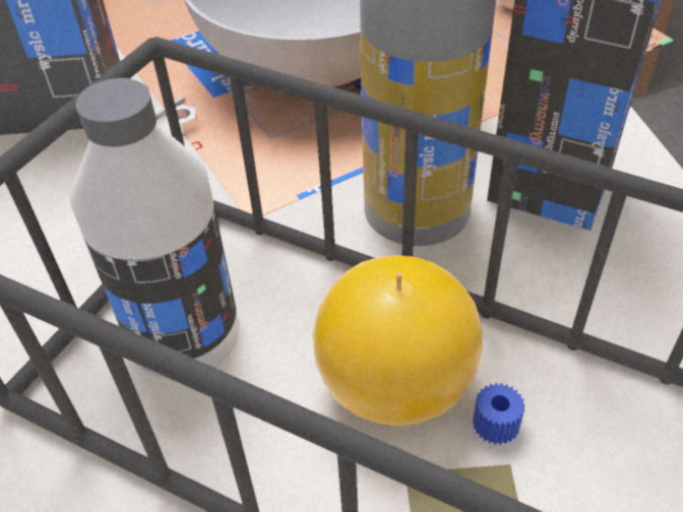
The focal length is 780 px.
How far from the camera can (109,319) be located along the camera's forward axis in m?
0.449

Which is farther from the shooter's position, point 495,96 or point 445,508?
point 495,96

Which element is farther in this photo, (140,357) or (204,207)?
(204,207)

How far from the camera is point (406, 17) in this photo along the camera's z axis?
368 mm

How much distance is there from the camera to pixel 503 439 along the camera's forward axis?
0.384 metres

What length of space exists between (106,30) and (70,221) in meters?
0.154

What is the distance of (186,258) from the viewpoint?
36.0 cm

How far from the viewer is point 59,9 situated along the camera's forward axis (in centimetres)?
50.1

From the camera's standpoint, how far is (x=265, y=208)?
19.92 inches

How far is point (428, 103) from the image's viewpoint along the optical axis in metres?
0.401

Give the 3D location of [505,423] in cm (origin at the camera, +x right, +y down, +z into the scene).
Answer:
(7.9, 8.1, 37.2)

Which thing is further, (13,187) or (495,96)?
(495,96)

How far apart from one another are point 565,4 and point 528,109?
68 millimetres

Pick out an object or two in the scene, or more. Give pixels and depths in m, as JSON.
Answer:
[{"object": "gear", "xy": [498, 413], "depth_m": 0.375}, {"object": "nut", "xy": [187, 118], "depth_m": 0.557}, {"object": "bottle", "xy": [151, 227], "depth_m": 0.339}]

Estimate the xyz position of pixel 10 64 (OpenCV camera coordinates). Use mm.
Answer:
(-220, -128, 527)

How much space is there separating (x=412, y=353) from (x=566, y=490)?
0.347 ft

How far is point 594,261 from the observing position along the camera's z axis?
372 mm

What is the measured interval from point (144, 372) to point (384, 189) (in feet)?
0.555
